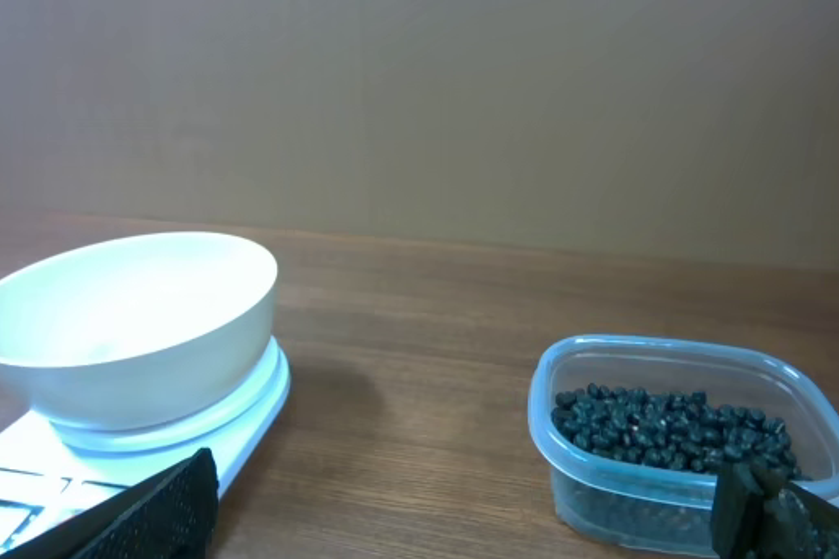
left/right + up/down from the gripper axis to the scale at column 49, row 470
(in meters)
0.239 to the left / 0.142 down
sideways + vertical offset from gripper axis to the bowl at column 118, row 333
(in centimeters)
25.6 to the left / 11.1 down
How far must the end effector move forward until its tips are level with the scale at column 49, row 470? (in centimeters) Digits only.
15.2
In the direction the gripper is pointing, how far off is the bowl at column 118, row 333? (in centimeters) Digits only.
25.6
